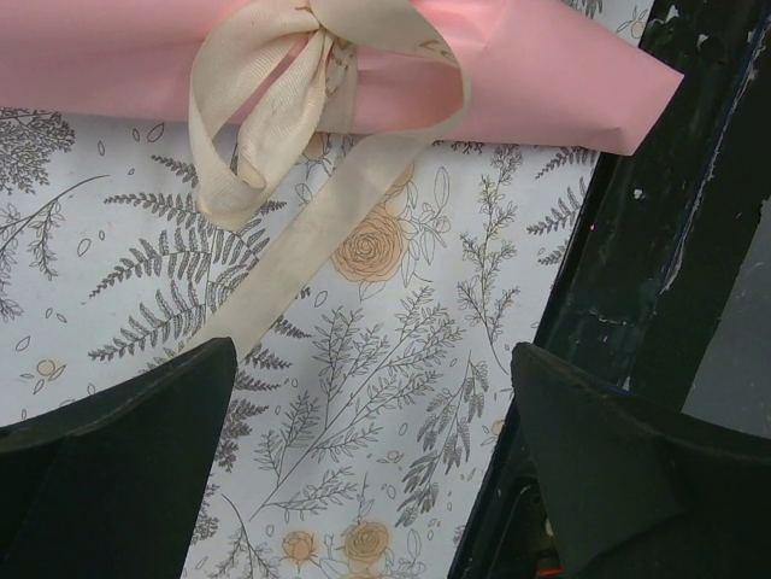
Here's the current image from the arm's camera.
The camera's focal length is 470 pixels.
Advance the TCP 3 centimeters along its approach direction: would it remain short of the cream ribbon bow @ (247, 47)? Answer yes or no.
yes
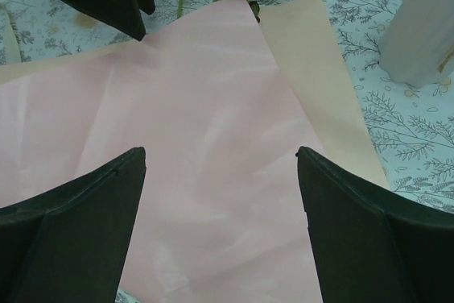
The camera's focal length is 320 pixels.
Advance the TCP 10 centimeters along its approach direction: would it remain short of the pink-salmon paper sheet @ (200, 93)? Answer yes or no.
yes
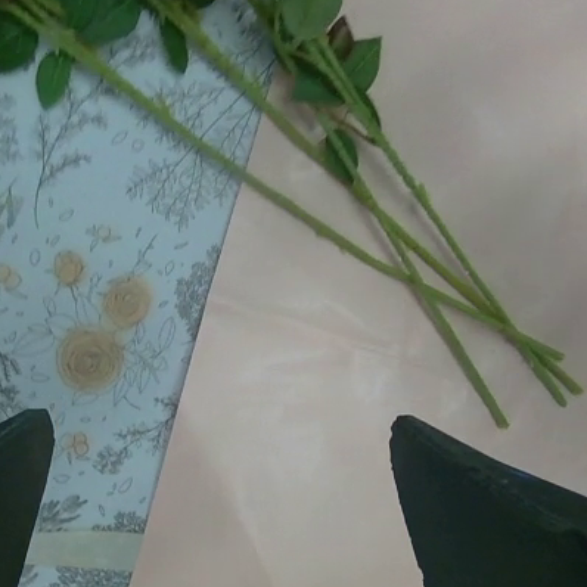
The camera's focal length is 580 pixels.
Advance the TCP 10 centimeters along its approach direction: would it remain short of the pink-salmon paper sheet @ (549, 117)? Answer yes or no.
yes
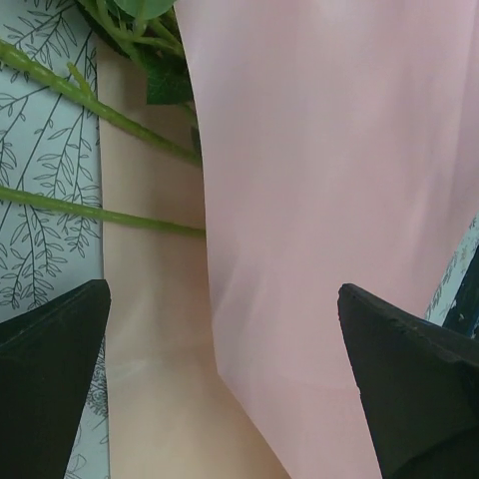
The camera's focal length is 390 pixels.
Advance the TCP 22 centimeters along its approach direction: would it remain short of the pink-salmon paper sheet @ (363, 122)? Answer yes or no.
no
